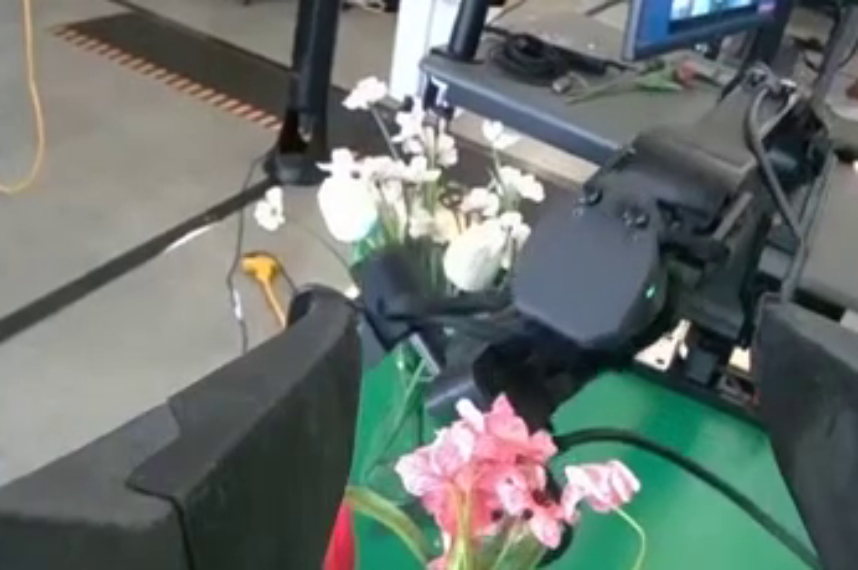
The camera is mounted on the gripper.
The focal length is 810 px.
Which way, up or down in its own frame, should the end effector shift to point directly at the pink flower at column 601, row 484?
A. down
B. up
A
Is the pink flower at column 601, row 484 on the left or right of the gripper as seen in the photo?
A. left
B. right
B
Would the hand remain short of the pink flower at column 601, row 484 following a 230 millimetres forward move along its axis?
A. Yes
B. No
B
